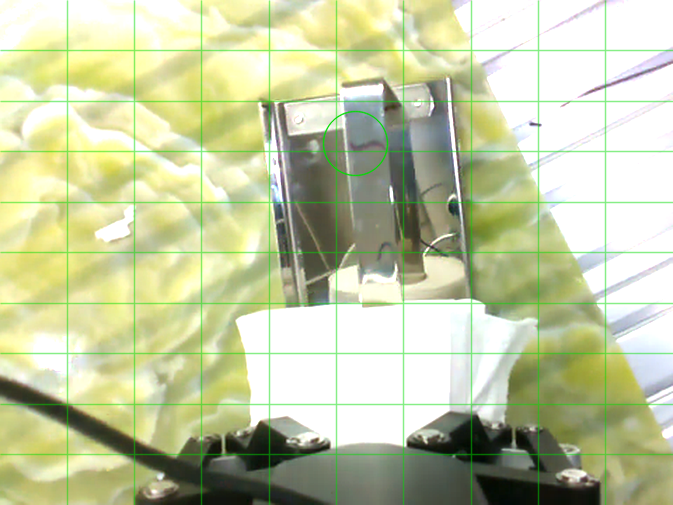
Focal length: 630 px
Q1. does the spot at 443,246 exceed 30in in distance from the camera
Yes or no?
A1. No.

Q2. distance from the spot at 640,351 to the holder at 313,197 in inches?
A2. 7.8in.

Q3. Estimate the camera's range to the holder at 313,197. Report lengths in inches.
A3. 13.6in.

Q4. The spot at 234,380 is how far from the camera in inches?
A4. 14.2in.

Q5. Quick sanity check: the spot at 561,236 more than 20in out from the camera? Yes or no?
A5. No.

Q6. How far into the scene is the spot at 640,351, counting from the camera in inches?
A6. 13.3in.

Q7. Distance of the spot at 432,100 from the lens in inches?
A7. 13.1in.

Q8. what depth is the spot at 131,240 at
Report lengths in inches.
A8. 14.3in.

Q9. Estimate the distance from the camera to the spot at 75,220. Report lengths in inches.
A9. 14.4in.

